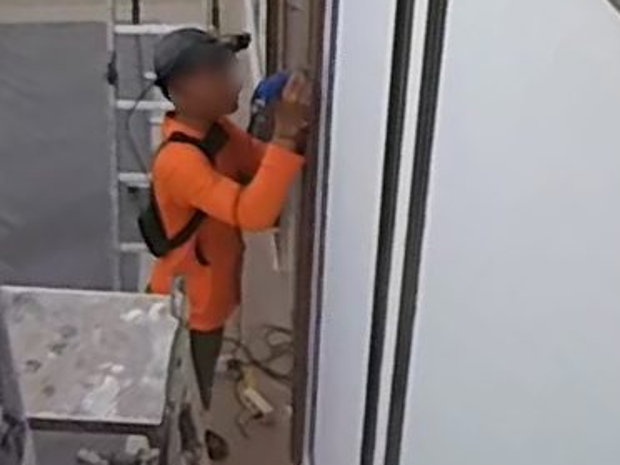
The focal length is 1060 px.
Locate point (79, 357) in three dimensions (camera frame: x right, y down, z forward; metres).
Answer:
(-0.126, 0.067, 0.564)

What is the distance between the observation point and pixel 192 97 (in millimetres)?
2945

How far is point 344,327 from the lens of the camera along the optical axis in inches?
112.23

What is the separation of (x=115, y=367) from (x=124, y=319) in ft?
0.116

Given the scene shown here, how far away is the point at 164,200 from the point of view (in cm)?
279.2

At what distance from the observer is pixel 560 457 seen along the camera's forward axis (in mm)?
2055

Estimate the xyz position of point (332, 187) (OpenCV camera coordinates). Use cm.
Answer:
(5.1, -12.3, 280.3)

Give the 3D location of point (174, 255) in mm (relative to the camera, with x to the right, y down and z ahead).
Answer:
(-378, 61, 2868)

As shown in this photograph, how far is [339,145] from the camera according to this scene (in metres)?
2.737

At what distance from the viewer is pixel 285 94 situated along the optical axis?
8.823 ft

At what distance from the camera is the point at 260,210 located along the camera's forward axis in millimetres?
2765

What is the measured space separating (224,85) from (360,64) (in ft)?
1.680

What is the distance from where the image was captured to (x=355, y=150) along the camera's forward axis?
2709 millimetres

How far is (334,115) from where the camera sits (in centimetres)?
270.2
